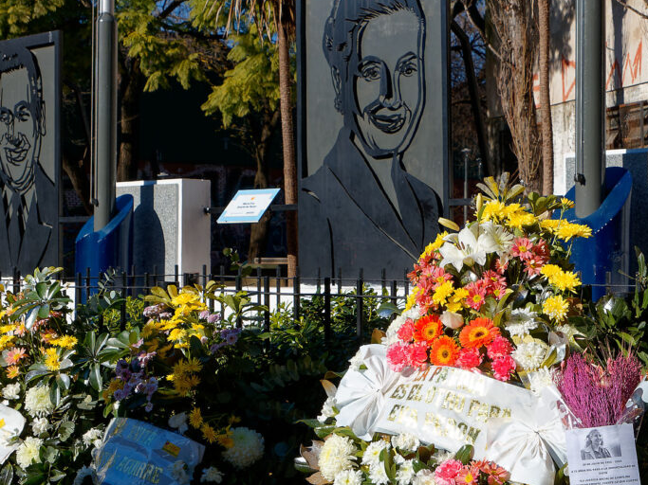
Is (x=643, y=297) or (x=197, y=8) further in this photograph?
(x=197, y=8)

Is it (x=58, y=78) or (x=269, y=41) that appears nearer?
(x=58, y=78)

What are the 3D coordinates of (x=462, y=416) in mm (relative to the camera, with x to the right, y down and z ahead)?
(599, 753, 4950)

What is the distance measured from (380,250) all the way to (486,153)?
41.6ft

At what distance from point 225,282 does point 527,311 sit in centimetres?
252

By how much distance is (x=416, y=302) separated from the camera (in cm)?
541

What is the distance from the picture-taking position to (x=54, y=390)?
651cm

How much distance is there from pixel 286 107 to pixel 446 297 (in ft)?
37.4

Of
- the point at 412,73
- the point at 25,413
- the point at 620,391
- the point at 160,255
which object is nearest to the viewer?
the point at 620,391

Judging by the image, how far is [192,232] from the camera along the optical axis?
13.3m

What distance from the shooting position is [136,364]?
6.22 m

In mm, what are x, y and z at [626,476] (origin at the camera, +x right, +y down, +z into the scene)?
(1167, 902, 4398)

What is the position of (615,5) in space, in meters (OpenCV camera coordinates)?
(4.24, -3.46, 16.61)

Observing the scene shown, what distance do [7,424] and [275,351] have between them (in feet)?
5.38

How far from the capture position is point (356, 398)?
17.7ft

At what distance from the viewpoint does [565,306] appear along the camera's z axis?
16.6 ft

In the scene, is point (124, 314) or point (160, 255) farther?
point (160, 255)

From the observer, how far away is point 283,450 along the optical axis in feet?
20.1

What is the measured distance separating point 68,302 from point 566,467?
3.76 m

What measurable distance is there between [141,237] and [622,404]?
31.7 feet

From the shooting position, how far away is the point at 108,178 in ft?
42.1

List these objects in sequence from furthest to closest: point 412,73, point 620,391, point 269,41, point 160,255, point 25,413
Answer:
point 269,41, point 160,255, point 412,73, point 25,413, point 620,391

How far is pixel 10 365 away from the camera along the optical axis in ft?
22.5
